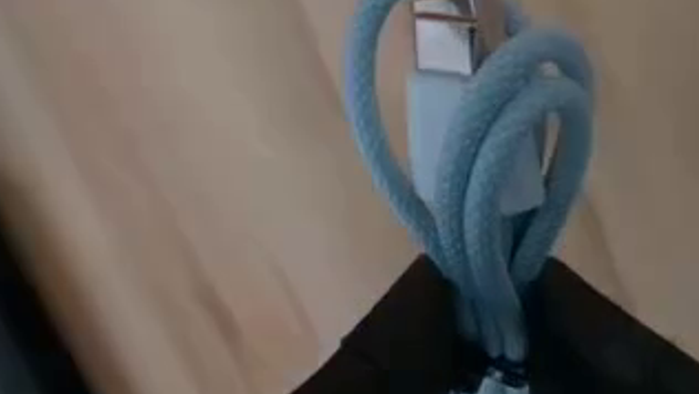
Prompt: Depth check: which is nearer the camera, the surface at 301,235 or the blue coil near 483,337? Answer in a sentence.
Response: Looking at the surface at 301,235 and the blue coil near 483,337, the camera sits closer to the blue coil near 483,337.

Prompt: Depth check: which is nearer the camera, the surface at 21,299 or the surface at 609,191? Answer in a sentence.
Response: Looking at the surface at 21,299 and the surface at 609,191, the camera sits closer to the surface at 609,191.

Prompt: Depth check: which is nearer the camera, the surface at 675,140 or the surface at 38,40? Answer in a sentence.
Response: Looking at the surface at 675,140 and the surface at 38,40, the camera sits closer to the surface at 675,140.

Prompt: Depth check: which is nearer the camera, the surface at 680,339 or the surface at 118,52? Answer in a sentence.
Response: Looking at the surface at 680,339 and the surface at 118,52, the camera sits closer to the surface at 680,339.

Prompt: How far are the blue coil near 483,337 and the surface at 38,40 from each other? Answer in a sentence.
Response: The straight-line distance between the blue coil near 483,337 and the surface at 38,40 is 0.148 m.

